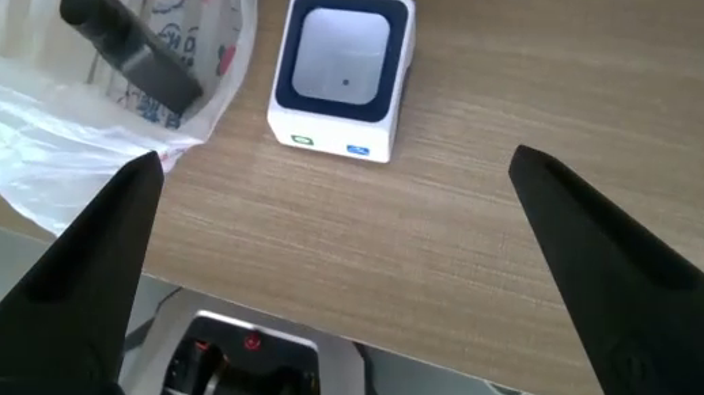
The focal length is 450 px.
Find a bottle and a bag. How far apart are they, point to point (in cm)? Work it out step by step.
Bottle: pixel (129, 44), depth ≈ 31.4 cm
Bag: pixel (42, 148), depth ≈ 32.4 cm
Offset in the image plane ≈ 10.0 cm
Depth offset = 32.4 - 31.4 = 1.0 cm
Distance = √(offset in the image plane² + depth offset²) = √(10.0² + 1.0²) = 10.0 cm
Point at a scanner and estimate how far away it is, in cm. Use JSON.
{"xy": [339, 60], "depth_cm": 32.5}
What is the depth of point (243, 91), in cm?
40.2
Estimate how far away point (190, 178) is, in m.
0.40
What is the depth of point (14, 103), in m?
0.31
